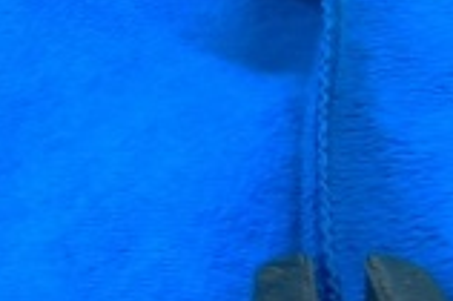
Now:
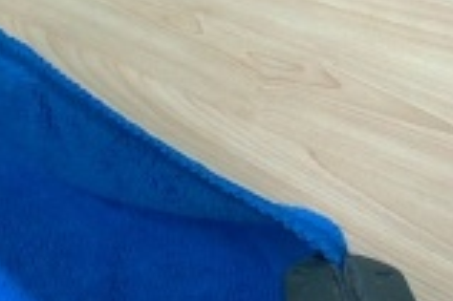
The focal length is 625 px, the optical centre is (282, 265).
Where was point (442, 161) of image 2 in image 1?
out of view
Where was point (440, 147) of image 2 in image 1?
out of view
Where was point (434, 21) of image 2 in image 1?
out of view
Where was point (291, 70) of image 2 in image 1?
out of view
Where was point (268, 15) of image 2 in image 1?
out of view
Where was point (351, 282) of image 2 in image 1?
on the gripper
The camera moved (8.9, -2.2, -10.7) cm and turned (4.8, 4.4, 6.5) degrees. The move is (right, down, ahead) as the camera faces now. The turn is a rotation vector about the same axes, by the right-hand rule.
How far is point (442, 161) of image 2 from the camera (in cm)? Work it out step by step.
Match in image 1: out of view, so can't triangulate
Depth by eye ≈ 29.3 cm
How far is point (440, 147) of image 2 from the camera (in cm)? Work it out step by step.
Match in image 1: out of view, so can't triangulate
Depth by eye ≈ 29.9 cm
